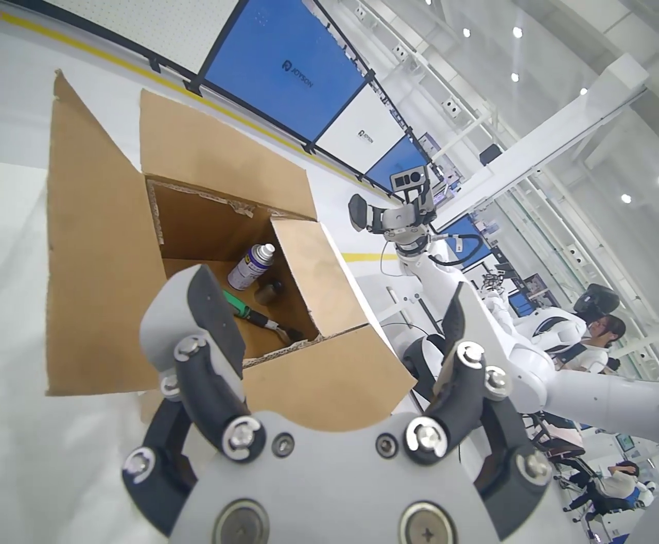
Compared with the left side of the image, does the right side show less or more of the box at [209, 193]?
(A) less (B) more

A

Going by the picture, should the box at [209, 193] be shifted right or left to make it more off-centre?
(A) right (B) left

B

